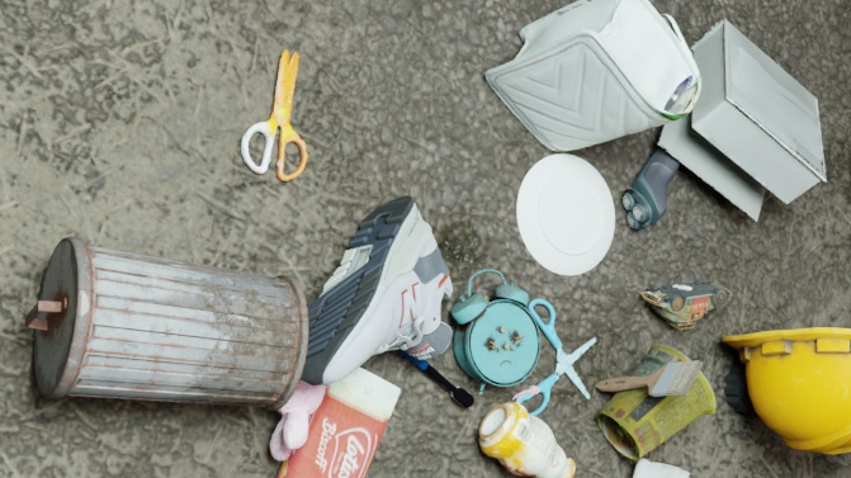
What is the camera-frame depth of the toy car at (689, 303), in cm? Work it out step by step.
Edge pixels: (640, 297), (728, 294)
Real span parallel to the image plane: about 10.2 cm
Apparent span = sqrt((728 - 640)^2 + (297 - 294)^2) = 88 px
Focal length: about 1160 px
Depth = focal length * real span / apparent span = 1160 * 10.2 / 88 = 134.5 cm
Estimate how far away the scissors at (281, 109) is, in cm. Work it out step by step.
Edge pixels: (281, 52), (293, 180)
Real span parallel to the image plane: about 12.2 cm
Apparent span = sqrt((293 - 281)^2 + (180 - 52)^2) = 129 px
Depth = focal length * real span / apparent span = 1160 * 12.2 / 129 = 109.7 cm
